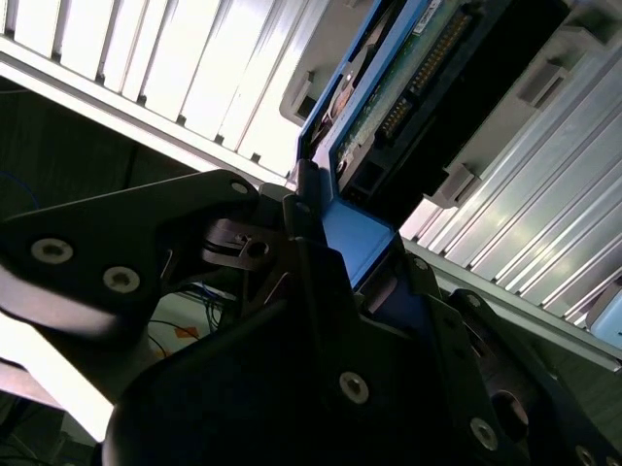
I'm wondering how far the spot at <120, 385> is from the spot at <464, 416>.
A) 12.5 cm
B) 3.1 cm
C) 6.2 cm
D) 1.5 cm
C
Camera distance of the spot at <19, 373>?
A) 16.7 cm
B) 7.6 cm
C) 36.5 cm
B
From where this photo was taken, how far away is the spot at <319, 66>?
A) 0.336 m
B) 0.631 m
A
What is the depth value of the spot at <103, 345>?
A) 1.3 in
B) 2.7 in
B
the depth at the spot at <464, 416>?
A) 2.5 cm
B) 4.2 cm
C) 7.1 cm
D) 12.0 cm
C
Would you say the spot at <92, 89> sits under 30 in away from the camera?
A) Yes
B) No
A
